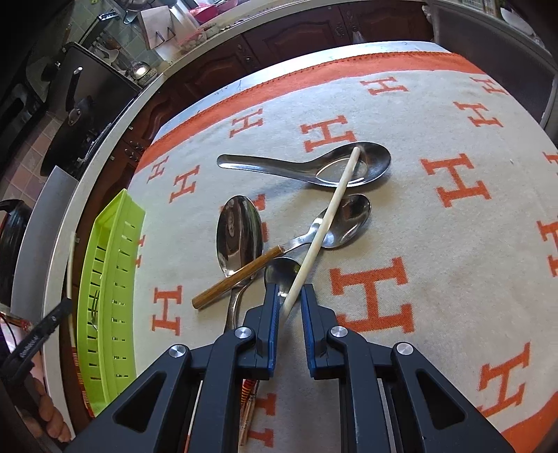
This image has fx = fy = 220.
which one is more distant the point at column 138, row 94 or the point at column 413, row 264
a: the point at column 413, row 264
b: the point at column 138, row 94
b
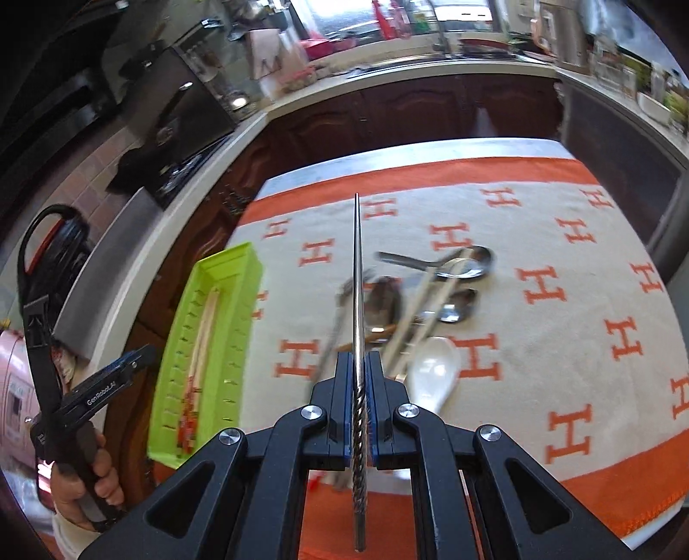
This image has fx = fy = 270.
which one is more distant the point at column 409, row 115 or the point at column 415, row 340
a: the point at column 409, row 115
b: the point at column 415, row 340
a
